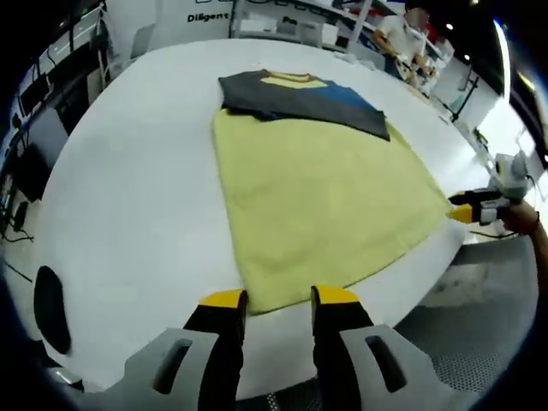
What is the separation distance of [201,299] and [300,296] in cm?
7.5

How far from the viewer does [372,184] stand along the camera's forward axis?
0.204m

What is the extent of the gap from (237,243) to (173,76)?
41.9 cm

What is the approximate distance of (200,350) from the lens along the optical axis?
0.046 metres

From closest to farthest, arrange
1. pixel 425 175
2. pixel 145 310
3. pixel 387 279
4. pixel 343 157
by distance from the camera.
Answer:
pixel 145 310 < pixel 387 279 < pixel 343 157 < pixel 425 175

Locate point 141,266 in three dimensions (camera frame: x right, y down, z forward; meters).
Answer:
(-0.112, 0.051, 0.113)

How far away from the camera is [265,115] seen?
0.227 meters

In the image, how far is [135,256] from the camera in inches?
4.52

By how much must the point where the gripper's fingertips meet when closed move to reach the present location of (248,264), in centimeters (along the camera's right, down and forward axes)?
(-2.0, -0.5, 0.9)

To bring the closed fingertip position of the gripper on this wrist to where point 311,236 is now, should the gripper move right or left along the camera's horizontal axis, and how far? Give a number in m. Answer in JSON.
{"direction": "right", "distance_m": 0.031}

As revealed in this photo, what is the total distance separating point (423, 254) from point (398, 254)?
5.2 centimetres

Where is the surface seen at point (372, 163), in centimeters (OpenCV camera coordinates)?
(13.2, -5.9, 22.7)

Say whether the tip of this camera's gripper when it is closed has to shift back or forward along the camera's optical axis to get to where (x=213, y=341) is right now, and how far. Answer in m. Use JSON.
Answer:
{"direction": "back", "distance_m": 0.071}

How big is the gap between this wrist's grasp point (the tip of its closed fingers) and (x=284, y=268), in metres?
0.014

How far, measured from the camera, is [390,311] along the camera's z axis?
128 millimetres

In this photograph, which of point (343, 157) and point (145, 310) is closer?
point (145, 310)

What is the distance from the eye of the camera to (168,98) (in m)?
0.234

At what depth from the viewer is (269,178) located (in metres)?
0.178

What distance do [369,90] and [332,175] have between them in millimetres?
482

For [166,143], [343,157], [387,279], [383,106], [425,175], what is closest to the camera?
[387,279]

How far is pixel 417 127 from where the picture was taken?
1.304 ft

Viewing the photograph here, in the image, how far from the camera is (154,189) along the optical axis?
14.9 cm

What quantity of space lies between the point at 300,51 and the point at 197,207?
33.20 inches

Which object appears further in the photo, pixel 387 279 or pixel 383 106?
pixel 383 106

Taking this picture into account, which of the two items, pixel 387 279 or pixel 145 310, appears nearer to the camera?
pixel 145 310

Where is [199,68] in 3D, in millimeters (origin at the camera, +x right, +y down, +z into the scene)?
(-194, -340, 325)

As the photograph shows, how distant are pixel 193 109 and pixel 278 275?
9.90 inches
